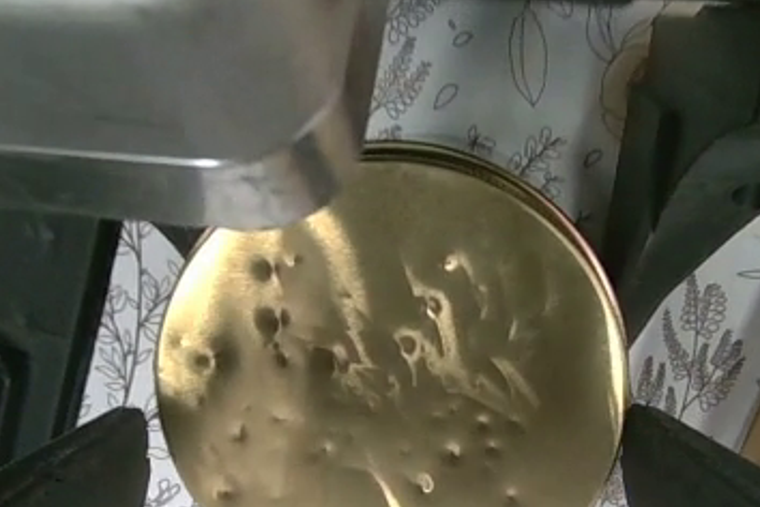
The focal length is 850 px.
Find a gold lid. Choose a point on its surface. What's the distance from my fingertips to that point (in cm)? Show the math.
Where the fingertips would meet: pixel (383, 427), depth ≈ 14.9 cm
Gold lid: pixel (393, 385), depth ≈ 14.2 cm
Forward = object depth - fingertip depth = 14.2 - 14.9 = -0.7 cm
Right of the fingertips ≈ 0.2 cm
Down from the fingertips ≈ -0.8 cm
Distance = √(forward² + right² + down²) = √((-0.7)² + 0.2² + (-0.8)²) = 1.1 cm
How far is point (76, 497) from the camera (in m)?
0.116
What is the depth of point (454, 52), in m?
0.194
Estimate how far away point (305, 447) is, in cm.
14.7
